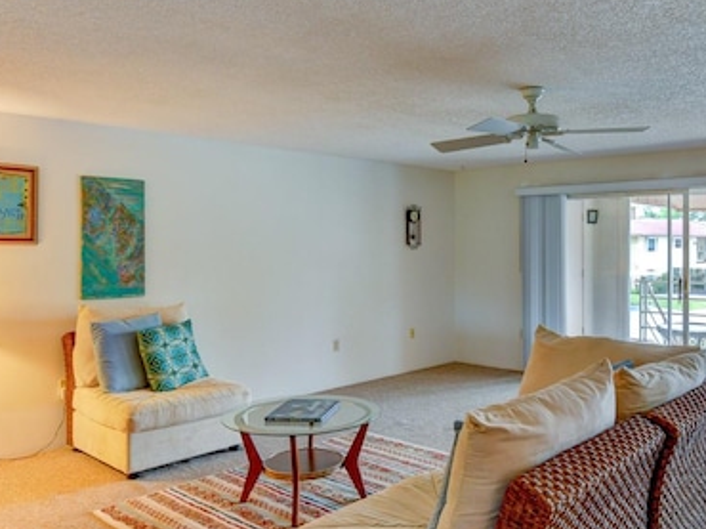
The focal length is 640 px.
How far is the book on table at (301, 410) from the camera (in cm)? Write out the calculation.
Endpoints: (264, 419), (338, 401)
Actual size ≈ 41.7 cm
Size in the image = √((338 - 264)² + (419 - 401)²) = 76 px
Distance from the camera = focal length × actual size / size in the image = 640 × 41.7 / 76 = 351.2 cm
